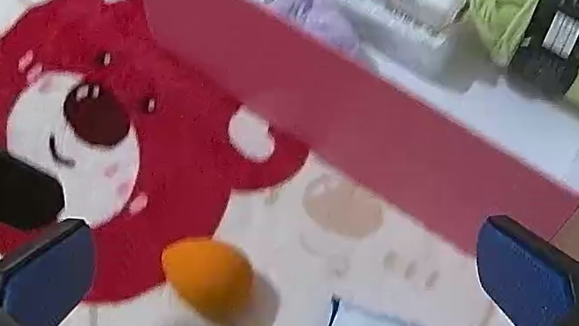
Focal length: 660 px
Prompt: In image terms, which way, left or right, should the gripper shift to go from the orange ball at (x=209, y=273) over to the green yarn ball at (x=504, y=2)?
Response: right

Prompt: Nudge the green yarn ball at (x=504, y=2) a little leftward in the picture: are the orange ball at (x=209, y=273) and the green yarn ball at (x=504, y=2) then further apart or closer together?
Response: closer together

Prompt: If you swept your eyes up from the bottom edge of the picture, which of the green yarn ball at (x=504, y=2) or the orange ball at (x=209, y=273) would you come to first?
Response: the orange ball

